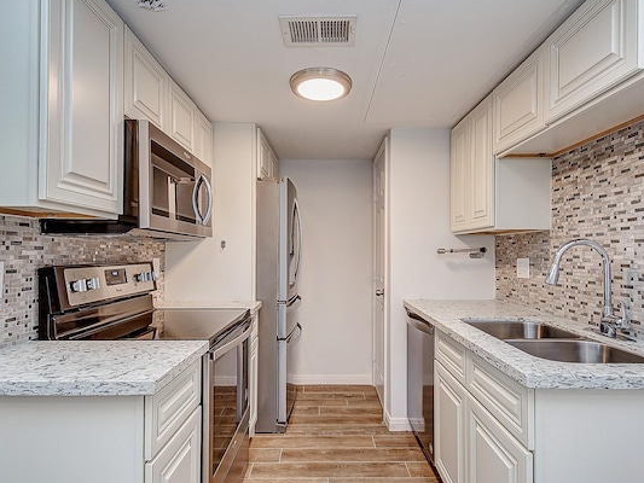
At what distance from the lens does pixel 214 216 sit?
9.17 feet

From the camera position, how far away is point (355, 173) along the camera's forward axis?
3.92 m

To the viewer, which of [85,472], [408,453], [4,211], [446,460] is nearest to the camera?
[85,472]

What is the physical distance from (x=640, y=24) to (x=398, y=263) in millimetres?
1919

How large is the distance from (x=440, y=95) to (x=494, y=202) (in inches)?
26.7

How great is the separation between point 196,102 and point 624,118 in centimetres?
214

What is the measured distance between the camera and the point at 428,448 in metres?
2.33

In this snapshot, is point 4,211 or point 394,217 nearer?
point 4,211

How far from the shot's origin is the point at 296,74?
2.03m

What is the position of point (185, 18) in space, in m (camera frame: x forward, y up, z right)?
(1.59, 0.86, -0.52)

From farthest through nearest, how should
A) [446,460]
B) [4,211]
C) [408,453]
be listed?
[408,453] > [446,460] > [4,211]

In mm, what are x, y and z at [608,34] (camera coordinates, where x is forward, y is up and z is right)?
(1276, 667, 922)

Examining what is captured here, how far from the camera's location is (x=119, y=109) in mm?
1571

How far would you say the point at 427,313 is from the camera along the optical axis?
89.4 inches

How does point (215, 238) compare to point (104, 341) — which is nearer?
point (104, 341)

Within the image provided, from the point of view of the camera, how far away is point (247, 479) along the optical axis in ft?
7.37

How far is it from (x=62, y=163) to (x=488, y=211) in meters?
2.00

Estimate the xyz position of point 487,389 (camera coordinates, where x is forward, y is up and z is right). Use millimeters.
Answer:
(1510, -557, 624)

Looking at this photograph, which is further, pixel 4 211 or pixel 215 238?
pixel 215 238

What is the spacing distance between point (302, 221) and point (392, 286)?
4.43 feet

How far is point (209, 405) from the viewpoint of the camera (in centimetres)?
161

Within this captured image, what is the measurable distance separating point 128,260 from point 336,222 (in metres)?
2.06

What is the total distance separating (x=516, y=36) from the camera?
1.66m
